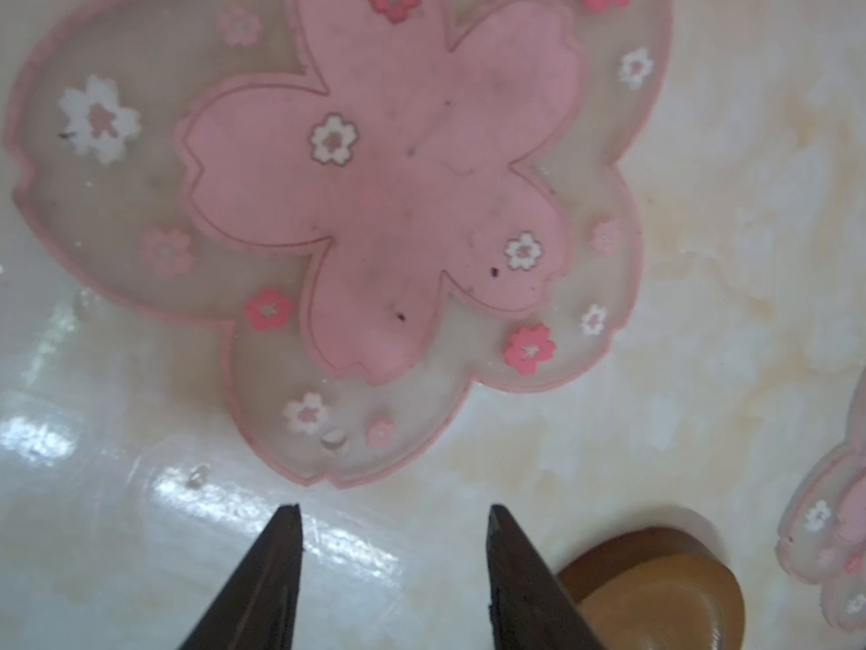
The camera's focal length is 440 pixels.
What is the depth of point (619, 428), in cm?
14.5
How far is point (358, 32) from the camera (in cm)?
9.6
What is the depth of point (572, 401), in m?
0.137
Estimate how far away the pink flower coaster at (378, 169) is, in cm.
10.6
